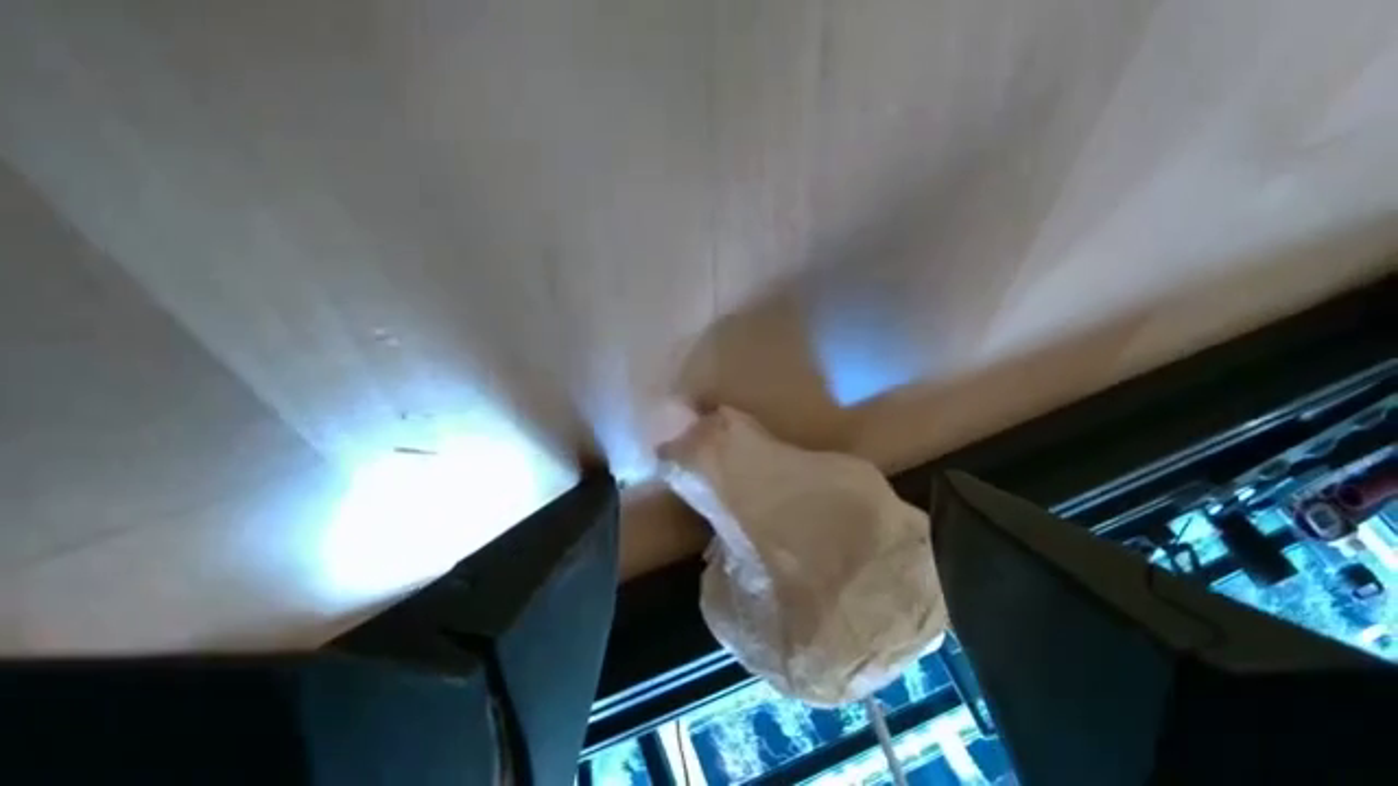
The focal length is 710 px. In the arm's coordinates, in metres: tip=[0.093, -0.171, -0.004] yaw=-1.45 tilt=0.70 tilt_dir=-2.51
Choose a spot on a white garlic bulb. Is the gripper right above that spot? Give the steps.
White garlic bulb: at (811, 573)
Going straight down, the gripper lands at: (765, 509)
Gap right in the image ~ 0.002 m
Gap up in the image ~ 0.000 m
Image right, in the arm's axes = (cos(yaw), sin(yaw)) = (cos(-1.45), sin(-1.45)) = (0.121, -0.993)
Image up, in the arm's axes = (-sin(yaw), cos(yaw)) = (0.993, 0.121)
Move = gap right * image right + gap up * image up = 0.002 * (0.121, -0.993) + 0.000 * (0.993, 0.121) = (0.000, -0.002) m
Target = tip + move = (0.093, -0.171) + (0.000, -0.002) = (0.093, -0.173) m
Length of the move = sqrt(0.000**2 + (-0.002)**2) = 0.002 m
Lined up (within 0.02 m)? 0.002 < 0.02, so yes
